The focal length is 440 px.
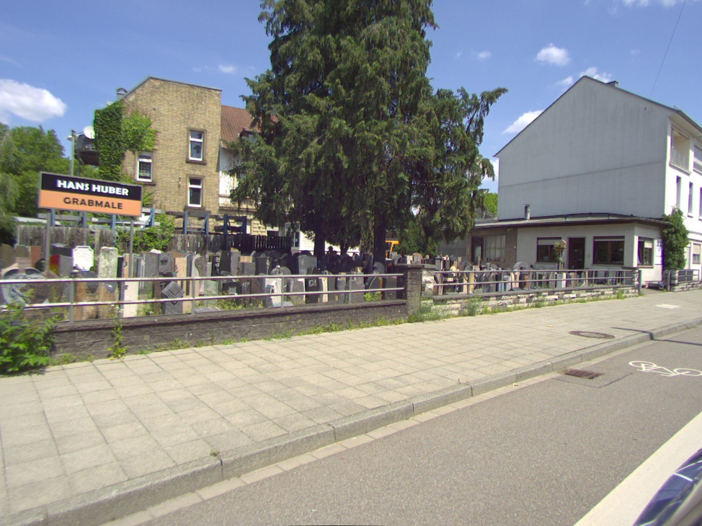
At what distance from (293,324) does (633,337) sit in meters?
6.44

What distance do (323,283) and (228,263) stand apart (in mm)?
3207

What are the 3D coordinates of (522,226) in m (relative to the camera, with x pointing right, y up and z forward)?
(11.20, 2.28, 28.85)

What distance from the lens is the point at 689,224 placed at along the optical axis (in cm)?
2749

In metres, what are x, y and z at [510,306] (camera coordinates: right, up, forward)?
(4.11, -1.08, 11.38)

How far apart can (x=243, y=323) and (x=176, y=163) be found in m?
25.4

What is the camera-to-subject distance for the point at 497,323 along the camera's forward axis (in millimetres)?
9089

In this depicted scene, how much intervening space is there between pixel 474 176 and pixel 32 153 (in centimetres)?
8237

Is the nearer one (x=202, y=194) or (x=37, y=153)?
(x=202, y=194)

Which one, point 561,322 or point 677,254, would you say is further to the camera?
point 677,254

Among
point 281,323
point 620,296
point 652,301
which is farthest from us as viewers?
point 620,296

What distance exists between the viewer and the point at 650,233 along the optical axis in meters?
24.3

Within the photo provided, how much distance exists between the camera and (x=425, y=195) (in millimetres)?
15021

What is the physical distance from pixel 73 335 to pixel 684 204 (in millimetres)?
34035

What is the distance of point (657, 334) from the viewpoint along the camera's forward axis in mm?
9214

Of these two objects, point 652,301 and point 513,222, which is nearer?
point 652,301

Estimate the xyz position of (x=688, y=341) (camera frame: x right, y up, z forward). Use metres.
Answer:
(6.53, -1.46, 8.68)

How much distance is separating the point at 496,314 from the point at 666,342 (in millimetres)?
3160

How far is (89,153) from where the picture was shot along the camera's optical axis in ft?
100

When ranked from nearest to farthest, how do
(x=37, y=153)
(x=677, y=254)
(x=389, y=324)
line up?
(x=389, y=324) < (x=677, y=254) < (x=37, y=153)

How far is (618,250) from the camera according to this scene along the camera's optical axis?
1133 inches

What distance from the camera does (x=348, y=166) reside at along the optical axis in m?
12.9

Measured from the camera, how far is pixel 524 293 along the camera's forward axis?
11.8 meters
